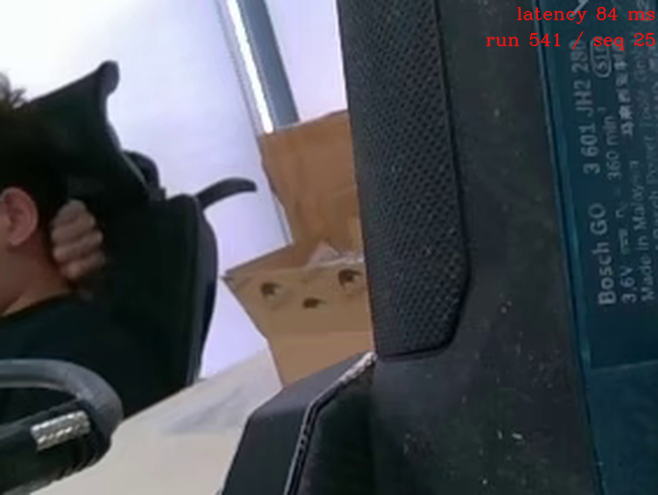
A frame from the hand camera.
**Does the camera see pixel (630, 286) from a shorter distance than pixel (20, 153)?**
yes

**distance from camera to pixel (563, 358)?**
about 7.3 centimeters

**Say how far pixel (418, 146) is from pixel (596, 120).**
about 1.6 centimeters

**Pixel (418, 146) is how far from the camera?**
about 8.0 centimeters

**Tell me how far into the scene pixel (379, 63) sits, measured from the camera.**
about 8.3 centimeters

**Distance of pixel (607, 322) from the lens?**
about 7.2 centimeters

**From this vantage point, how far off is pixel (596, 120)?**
about 7.3 centimeters

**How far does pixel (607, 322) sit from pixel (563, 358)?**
about 0.5 centimeters

